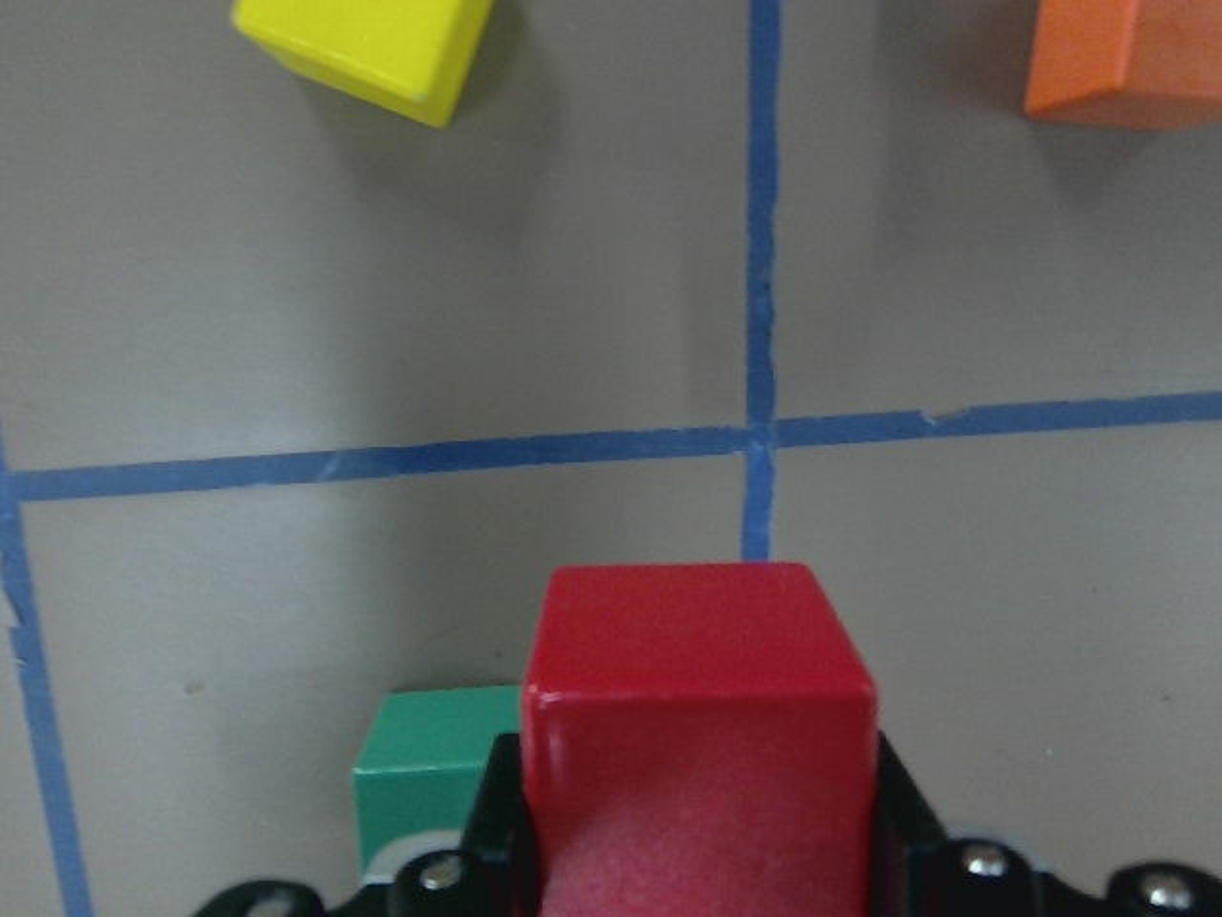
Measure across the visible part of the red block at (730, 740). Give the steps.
True size ≈ 5.1 cm
Endpoints: (524, 740), (877, 740)
Size in pixels = 877 - 524 = 353 px
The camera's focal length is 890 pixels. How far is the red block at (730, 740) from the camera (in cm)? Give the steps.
Distance from the camera = focal length × true size / size in pixels = 890 × 5.1 / 353 = 12.9 cm
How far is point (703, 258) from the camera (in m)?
0.275
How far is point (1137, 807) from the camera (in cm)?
33.0
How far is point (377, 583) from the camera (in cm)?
29.0
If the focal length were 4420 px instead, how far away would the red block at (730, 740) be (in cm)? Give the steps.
Distance from the camera = focal length × true size / size in pixels = 4420 × 5.1 / 353 = 63.9 cm
